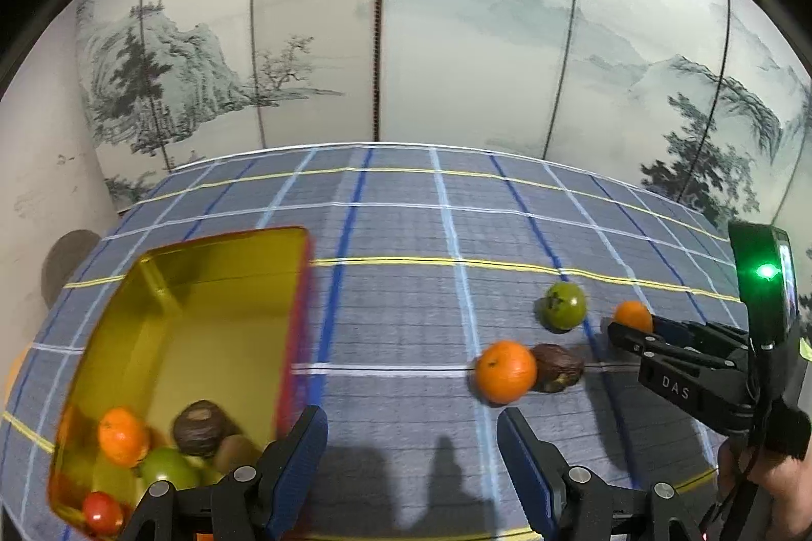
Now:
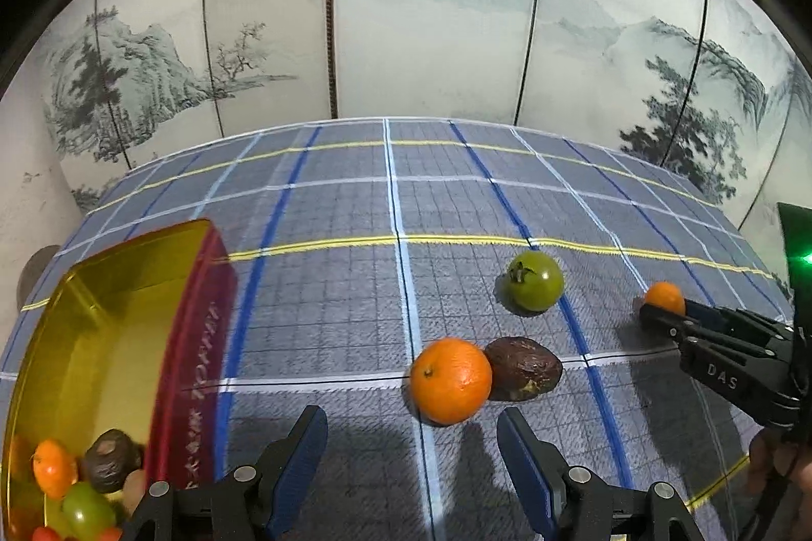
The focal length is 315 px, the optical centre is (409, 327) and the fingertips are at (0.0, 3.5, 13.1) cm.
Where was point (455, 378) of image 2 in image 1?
[512, 368]
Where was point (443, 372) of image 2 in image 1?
[504, 363]
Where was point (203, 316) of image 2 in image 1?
[303, 310]
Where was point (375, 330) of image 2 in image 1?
[443, 332]
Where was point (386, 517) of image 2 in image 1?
[453, 473]
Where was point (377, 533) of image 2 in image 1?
[446, 486]
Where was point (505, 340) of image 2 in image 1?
[543, 345]
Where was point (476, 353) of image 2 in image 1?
[525, 351]
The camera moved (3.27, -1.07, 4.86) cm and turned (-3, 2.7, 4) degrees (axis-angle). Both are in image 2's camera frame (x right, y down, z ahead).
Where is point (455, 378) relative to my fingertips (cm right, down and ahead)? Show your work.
Same point in image 1: (512, 368)
Lens distortion: too large to triangulate
Depth ≈ 12.5 cm
Right of the camera = (x - centre x) × depth / focal length = (455 - 409) × 12.5 / 315 = 1.8 cm
Down from the camera = (y - centre y) × depth / focal length = (378 - 327) × 12.5 / 315 = 2.0 cm
From the fingertips = (right, down, depth) - fingertips = (1.8, 2.0, 12.5) - (0.0, 3.5, 13.1) = (1.8, -1.5, -0.6) cm
Between the fingers? maybe
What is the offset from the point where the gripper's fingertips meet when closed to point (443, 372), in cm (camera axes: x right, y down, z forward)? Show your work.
Same point in image 1: (504, 363)
Lens distortion: too large to triangulate
Depth ≈ 12.6 cm
Right of the camera = (x - centre x) × depth / focal length = (443 - 409) × 12.6 / 315 = 1.4 cm
Down from the camera = (y - centre y) × depth / focal length = (372 - 327) × 12.6 / 315 = 1.8 cm
From the fingertips = (right, down, depth) - fingertips = (1.4, 1.8, 12.6) - (0.0, 3.5, 13.1) = (1.4, -1.7, -0.5) cm
Between the fingers? maybe
